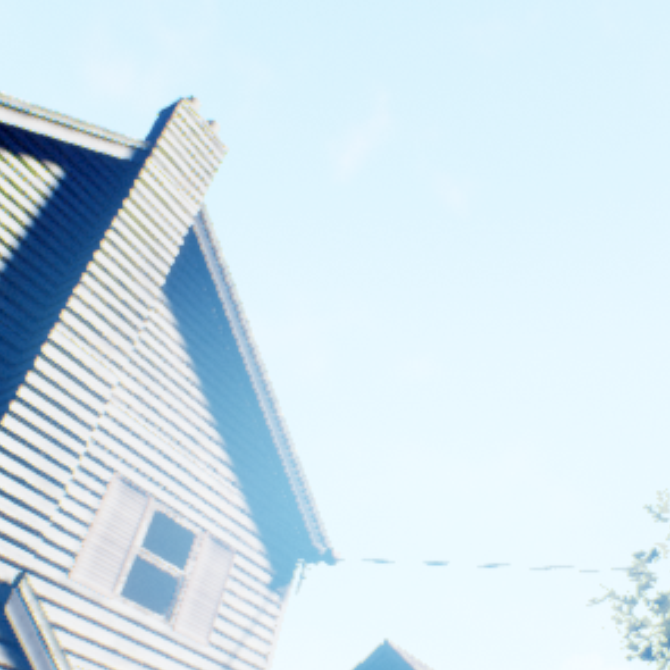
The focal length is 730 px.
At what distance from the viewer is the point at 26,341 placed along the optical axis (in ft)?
33.5

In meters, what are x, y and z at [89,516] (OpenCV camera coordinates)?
(-3.23, 2.51, 9.95)

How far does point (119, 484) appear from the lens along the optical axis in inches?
411

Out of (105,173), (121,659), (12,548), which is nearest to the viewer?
(12,548)

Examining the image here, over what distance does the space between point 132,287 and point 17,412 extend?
270 centimetres

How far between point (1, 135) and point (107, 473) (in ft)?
15.2

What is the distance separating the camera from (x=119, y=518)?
403 inches

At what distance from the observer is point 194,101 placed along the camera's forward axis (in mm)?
13857

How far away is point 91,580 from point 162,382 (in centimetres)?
328

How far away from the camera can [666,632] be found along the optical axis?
1103 inches

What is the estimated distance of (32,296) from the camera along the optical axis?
1053 centimetres

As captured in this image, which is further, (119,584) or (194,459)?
(194,459)

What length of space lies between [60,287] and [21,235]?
764mm

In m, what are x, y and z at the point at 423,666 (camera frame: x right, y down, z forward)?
(3.65, 13.94, 28.22)

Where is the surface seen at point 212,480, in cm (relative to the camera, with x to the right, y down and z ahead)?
(-193, 242, 1182)

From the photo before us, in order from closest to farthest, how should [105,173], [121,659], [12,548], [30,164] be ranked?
[12,548] < [121,659] < [30,164] < [105,173]

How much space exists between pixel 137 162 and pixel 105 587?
6379 millimetres

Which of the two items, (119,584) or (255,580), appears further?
(255,580)

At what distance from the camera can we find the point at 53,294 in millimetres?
10786

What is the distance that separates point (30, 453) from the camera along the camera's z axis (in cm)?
901

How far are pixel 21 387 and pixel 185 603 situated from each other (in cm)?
380

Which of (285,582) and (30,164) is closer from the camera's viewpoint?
(30,164)

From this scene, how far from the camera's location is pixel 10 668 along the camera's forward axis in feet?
25.8
